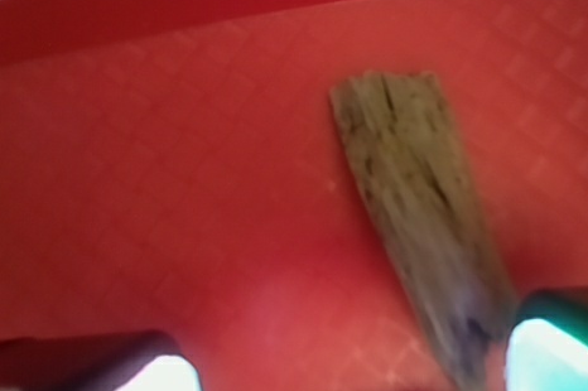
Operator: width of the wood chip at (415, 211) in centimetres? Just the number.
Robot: 2.0
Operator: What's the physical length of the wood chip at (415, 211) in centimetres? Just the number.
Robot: 6.2
